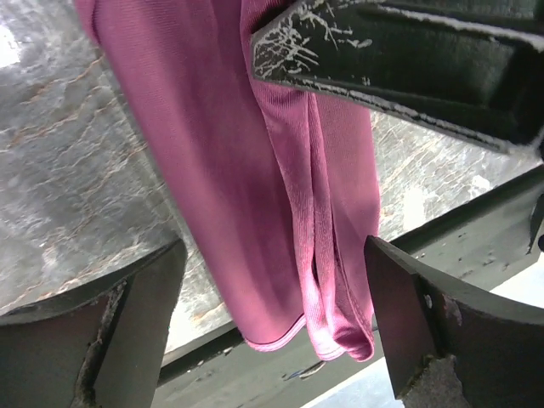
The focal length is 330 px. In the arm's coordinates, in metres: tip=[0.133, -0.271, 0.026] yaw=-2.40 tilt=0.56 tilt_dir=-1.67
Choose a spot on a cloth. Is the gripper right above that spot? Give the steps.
Cloth: at (267, 166)
Where the gripper would land: (265, 237)
Offset right in the picture ≈ 0.001 m
Offset up in the picture ≈ 0.035 m
Picture right, in the arm's axes = (cos(yaw), sin(yaw)) = (cos(-2.40), sin(-2.40)) = (-0.737, -0.675)
Picture up, in the arm's axes = (-sin(yaw), cos(yaw)) = (0.675, -0.737)
Move = offset right × picture right + offset up × picture up = 0.001 × (-0.737, -0.675) + 0.035 × (0.675, -0.737) = (0.023, -0.026) m
Goal = tip + move = (0.133, -0.271) + (0.023, -0.026) = (0.156, -0.297) m
Distance to move = √(0.023² + (-0.026)²) = 0.035 m
Lined up (within 0.02 m)? 0.035 ≥ 0.02, so no
